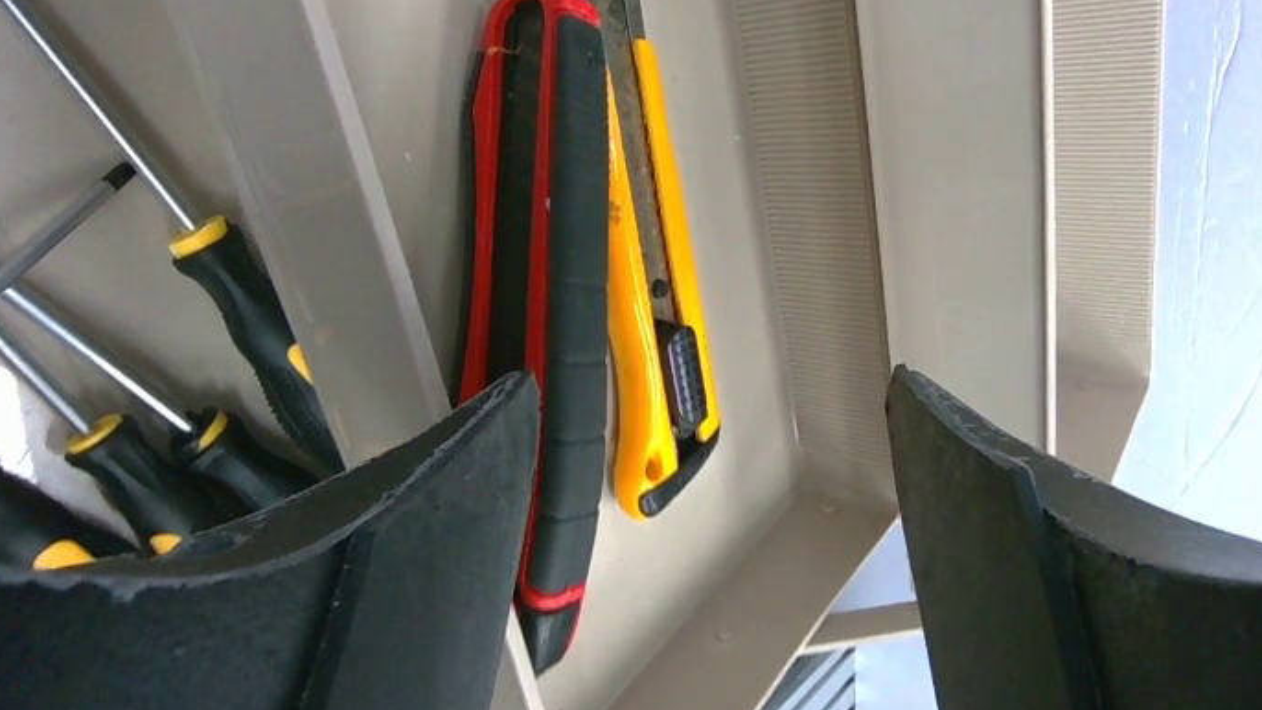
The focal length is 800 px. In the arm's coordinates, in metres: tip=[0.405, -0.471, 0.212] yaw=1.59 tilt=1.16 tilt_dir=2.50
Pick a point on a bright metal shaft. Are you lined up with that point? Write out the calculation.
Bright metal shaft: at (59, 52)
Going straight down, the gripper lands at: (604, 377)
Gap right in the image ≈ -0.047 m
Gap up in the image ≈ 0.079 m
Image right, in the arm's axes = (cos(yaw), sin(yaw)) = (cos(1.59), sin(1.59)) = (-0.019, 1.000)
Image up, in the arm's axes = (-sin(yaw), cos(yaw)) = (-1.000, -0.019)
Move = gap right × image right + gap up × image up = -0.047 × (-0.019, 1.000) + 0.079 × (-1.000, -0.019) = (-0.078, -0.049) m
Goal = tip + move = (0.405, -0.471) + (-0.078, -0.049) = (0.327, -0.520) m
Distance to move = √((-0.078)² + (-0.049)²) = 0.092 m
Lined up (within 0.02 m)? 0.092 ≥ 0.02, so no
